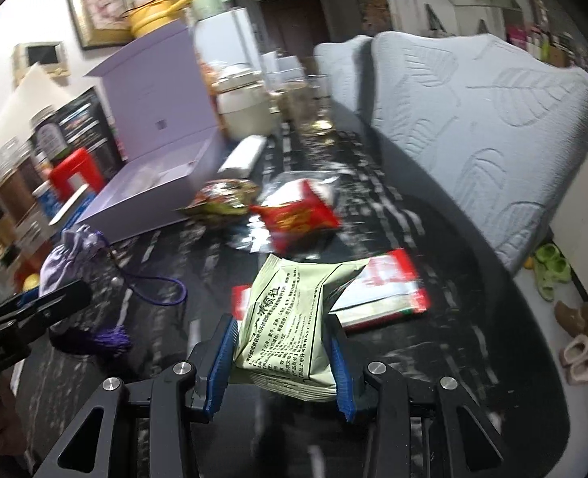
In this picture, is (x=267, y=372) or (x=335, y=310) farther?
(x=335, y=310)

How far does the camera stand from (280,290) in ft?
0.393

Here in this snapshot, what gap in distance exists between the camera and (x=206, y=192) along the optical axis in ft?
0.791

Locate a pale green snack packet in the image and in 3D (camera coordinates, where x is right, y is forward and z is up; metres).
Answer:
(285, 330), at (-0.003, 0.101, -0.039)

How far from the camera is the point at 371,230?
223mm

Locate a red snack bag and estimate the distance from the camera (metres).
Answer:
(301,217), 0.206 metres

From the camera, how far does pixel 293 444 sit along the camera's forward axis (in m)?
0.106

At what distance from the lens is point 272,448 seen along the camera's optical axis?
0.343 feet

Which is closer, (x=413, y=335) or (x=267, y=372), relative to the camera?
(x=267, y=372)

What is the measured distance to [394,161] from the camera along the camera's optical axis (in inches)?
12.41

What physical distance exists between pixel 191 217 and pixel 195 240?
0.095 ft

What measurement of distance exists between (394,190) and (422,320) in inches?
6.32

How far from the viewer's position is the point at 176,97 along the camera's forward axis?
1.261 ft

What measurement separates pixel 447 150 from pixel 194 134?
1.465 ft

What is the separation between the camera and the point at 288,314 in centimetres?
10.7

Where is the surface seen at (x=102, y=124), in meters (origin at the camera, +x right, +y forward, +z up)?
(-0.417, 0.386, 0.265)

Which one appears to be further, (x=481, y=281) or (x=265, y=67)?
(x=265, y=67)

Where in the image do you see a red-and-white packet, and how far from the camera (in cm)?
(390,289), 16.1 cm

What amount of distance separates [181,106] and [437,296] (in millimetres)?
500

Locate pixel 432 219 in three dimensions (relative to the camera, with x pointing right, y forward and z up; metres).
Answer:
(0.139, 0.220, 0.022)
